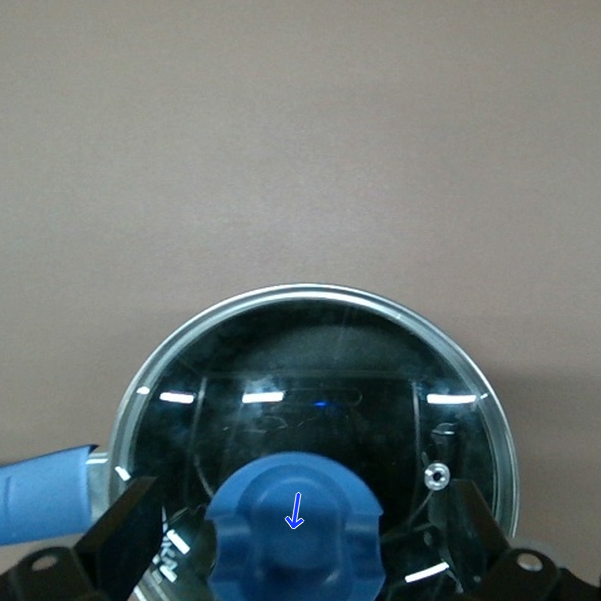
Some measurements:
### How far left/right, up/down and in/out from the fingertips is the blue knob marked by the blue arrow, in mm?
4 mm to the left, 10 mm down and 6 mm back

